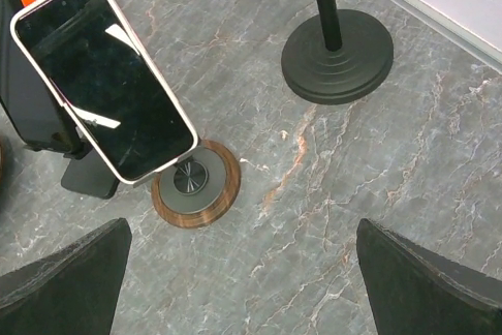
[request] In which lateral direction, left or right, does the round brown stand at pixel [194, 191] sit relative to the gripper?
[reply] left
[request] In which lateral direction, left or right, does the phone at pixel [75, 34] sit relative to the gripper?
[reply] left
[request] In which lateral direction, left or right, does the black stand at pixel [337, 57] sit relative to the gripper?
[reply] right
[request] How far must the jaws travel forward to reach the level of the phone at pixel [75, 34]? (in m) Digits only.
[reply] 0.18
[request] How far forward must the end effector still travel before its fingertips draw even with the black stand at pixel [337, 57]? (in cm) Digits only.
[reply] 26
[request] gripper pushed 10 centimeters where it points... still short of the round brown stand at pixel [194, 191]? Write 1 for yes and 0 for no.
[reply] 1
